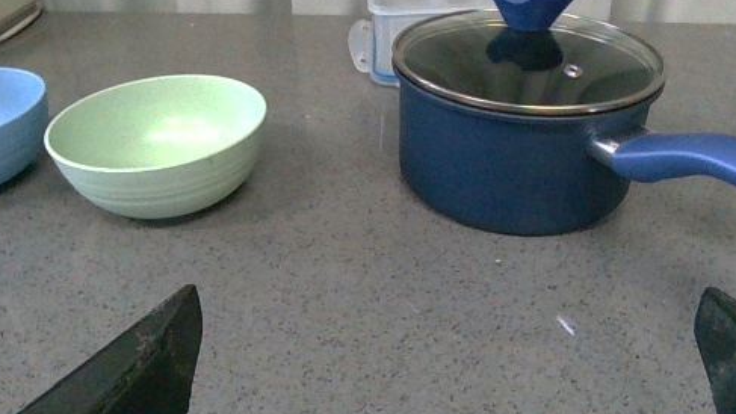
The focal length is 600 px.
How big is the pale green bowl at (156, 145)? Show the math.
True size: about 12.4 cm
Edge pixels: (46, 147), (260, 147)
Apparent size = 260 - 46 = 214 px
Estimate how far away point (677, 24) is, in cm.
72.8
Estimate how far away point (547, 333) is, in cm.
29.7
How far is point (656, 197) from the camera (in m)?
0.402
